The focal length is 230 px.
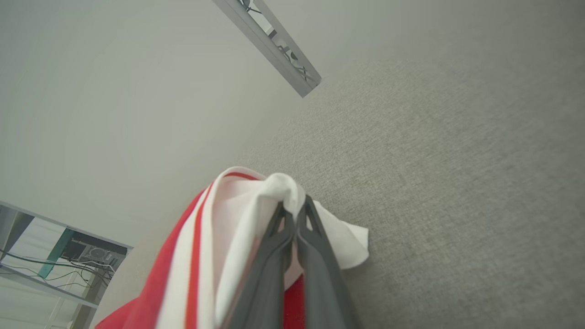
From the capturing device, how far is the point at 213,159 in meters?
0.70

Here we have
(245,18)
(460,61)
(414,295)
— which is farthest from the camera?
(245,18)

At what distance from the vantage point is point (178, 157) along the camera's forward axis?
0.69 meters

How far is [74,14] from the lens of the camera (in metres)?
0.42

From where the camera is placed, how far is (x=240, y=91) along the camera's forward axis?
22.49 inches

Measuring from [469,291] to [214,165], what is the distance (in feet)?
2.35

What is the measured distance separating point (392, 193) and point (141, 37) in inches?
23.57

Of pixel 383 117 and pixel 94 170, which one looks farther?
pixel 94 170

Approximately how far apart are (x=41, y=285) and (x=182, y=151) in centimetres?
153.3

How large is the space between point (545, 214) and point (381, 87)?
0.486 feet

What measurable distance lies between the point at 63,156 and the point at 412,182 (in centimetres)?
89.4

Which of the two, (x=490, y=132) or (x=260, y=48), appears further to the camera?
(x=260, y=48)

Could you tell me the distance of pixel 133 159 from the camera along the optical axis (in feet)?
2.20

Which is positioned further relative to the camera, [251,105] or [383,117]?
[251,105]

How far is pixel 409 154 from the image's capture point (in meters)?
0.14

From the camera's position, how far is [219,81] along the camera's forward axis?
1.800 feet

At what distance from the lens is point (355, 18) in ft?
1.60

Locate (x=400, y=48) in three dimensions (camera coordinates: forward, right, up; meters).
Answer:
(0.214, 0.104, 0.130)

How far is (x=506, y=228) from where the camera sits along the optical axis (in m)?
0.09

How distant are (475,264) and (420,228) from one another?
1.06 inches

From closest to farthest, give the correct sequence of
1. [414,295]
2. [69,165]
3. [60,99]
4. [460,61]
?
1. [414,295]
2. [460,61]
3. [60,99]
4. [69,165]

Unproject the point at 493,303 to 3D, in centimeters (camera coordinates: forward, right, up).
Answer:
(8.3, 7.7, -4.6)

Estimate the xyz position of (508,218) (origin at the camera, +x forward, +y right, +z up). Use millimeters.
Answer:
(92, 91, -15)
